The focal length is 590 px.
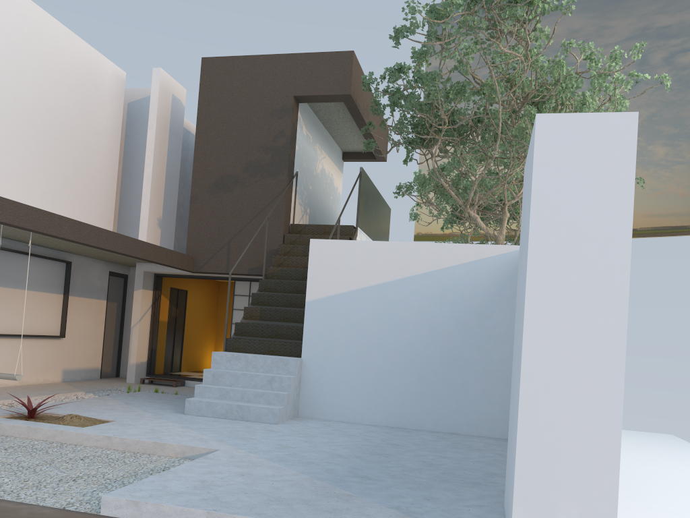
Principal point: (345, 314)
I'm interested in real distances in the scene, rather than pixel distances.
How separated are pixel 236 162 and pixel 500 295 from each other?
5.41m

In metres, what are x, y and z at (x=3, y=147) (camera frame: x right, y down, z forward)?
(-4.94, -2.42, 8.59)

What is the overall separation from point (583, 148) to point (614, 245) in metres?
0.52

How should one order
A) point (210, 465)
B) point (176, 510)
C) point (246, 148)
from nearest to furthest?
point (176, 510) < point (210, 465) < point (246, 148)

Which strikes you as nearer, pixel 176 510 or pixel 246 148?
pixel 176 510

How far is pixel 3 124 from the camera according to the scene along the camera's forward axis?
8.56 m

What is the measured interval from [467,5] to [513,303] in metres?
3.46

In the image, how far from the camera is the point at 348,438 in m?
6.14

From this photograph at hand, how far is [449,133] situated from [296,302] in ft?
11.4

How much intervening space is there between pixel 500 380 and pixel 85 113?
27.1 feet

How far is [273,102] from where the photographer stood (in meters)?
10.1

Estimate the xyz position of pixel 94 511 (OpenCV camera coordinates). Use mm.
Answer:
(-1496, 1172, 3555)

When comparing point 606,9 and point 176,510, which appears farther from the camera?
point 606,9

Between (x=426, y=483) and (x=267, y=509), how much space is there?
1399mm

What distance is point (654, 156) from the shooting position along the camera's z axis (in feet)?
59.9

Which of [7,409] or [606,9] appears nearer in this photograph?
[7,409]

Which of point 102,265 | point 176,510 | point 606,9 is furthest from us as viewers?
point 606,9

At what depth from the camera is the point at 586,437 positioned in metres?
2.92

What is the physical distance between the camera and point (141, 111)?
11926 millimetres

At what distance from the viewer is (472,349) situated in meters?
7.00

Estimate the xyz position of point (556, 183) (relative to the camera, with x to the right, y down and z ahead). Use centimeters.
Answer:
(107, -67, 302)

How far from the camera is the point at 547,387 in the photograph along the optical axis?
9.76 ft

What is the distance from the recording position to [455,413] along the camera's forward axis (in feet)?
23.0
